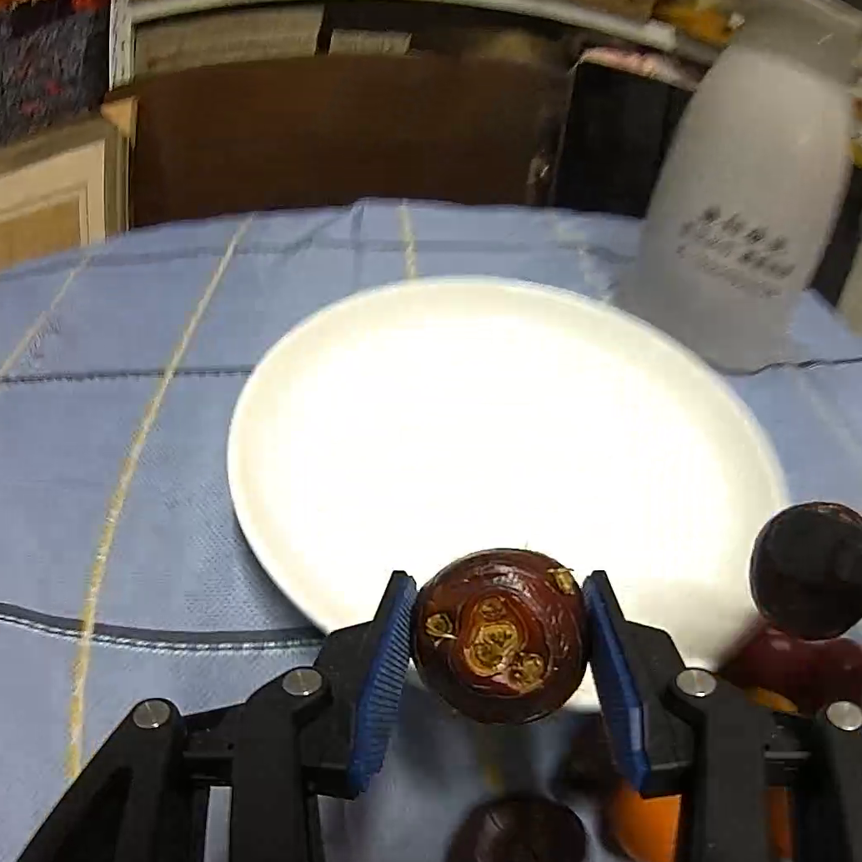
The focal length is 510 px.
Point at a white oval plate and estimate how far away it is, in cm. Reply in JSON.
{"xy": [423, 424], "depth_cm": 25.9}
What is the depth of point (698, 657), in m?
0.16
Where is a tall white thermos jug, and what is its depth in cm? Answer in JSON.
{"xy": [752, 183], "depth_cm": 26.7}
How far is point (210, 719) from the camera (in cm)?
6.9
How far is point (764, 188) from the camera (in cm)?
26.5
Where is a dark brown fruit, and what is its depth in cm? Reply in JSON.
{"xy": [497, 623], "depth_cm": 10.2}
